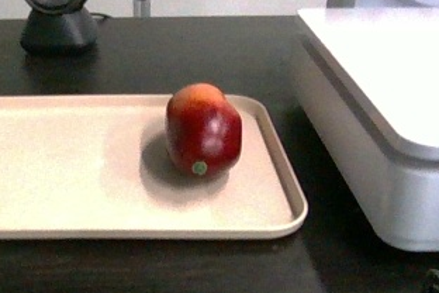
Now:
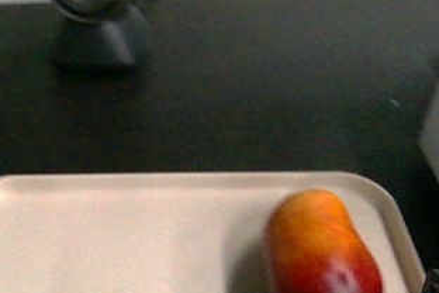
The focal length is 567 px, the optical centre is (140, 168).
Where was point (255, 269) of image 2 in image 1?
[163, 142]
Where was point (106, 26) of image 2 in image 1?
[65, 16]
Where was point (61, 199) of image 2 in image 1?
[23, 114]
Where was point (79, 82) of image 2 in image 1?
[42, 59]
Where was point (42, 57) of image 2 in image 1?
[13, 46]
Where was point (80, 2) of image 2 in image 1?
out of view
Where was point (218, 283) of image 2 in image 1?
[136, 149]
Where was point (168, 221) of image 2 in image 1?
[103, 123]
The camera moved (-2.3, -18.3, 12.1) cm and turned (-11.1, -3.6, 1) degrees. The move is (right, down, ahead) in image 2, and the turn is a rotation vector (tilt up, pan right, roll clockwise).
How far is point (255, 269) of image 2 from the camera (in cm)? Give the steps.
In image 1: (163, 142)
Lens distortion: small
With the camera's turn undone = (163, 142) rotated by (11.1, 3.6, -1) degrees = (199, 28)
Shift in y = 28 − 269 = -241 px
Pixels from centre = 28 − 168 = -140 px
Depth = (focal length × move down − pixels from centre × move ahead) / shift = (567 × (-18.3) − (-140) × 12.1) / (-241) = (-10376.1 − (-1694)) / (-241) = -8682.1 / (-241) = 36.0 cm
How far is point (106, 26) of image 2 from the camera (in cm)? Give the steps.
In image 1: (65, 16)
Lens distortion: small
With the camera's turn undone = (65, 16) rotated by (11.1, 3.6, -1) degrees = (93, -107)
Shift in y = -107 − 26 = -133 px
Pixels from centre = -107 − 168 = -275 px
Depth = (focal length × move down − pixels from centre × move ahead) / shift = (567 × (-18.3) − (-275) × 12.1) / (-133) = (-10376.1 − (-3327.5)) / (-133) = -7048.6 / (-133) = 53.0 cm
